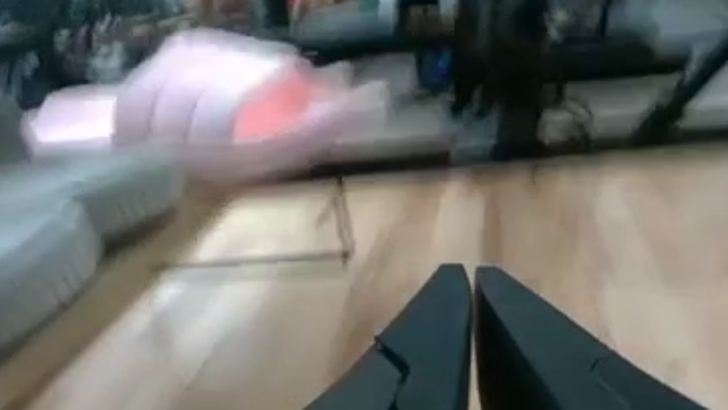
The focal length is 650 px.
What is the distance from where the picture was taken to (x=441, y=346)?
0.075 metres

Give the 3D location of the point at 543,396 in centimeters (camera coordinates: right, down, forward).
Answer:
(1.8, 2.0, 6.6)

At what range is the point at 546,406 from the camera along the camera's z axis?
0.066 meters

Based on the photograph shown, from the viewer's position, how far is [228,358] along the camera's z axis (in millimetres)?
398

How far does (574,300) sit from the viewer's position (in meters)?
0.377

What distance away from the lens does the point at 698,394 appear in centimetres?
29.5

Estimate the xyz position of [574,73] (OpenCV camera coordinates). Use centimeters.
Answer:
(23.5, -14.7, 70.8)

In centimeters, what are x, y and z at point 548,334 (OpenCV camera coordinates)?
(2.2, 1.6, 7.7)

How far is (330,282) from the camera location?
45.0 centimetres

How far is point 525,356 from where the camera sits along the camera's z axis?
73 millimetres

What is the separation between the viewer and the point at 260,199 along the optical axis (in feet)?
1.959

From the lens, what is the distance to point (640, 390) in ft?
0.208
